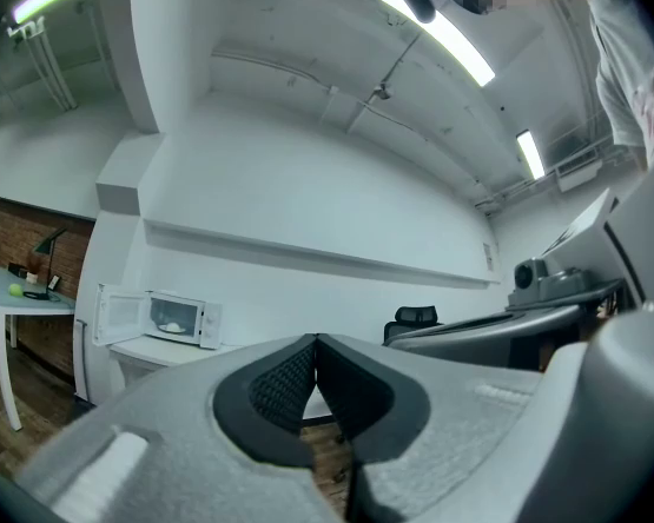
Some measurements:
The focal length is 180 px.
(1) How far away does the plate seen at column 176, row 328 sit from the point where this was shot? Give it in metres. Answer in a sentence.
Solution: The camera is separated from the plate seen at column 176, row 328 by 0.79 m.
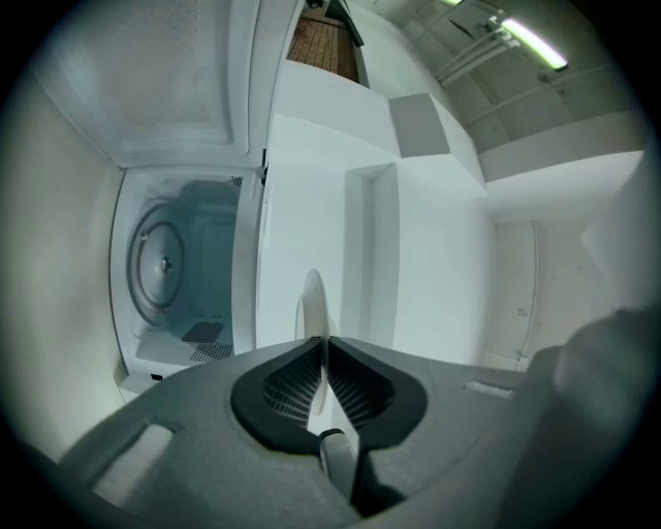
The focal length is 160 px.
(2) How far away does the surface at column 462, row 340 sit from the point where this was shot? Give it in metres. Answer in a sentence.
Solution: The camera is separated from the surface at column 462, row 340 by 0.86 m.
